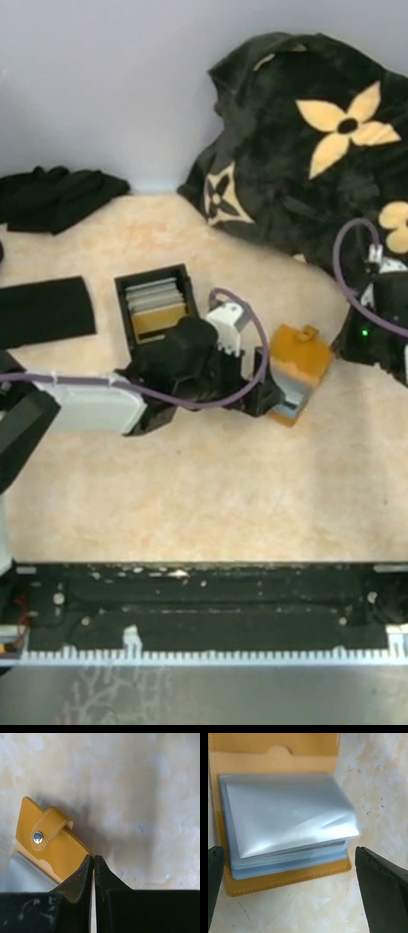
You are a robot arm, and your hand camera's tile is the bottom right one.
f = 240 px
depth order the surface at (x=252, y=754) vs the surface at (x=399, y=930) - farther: the surface at (x=252, y=754)
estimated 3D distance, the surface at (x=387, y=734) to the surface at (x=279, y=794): 16 cm
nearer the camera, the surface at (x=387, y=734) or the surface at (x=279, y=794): the surface at (x=279, y=794)
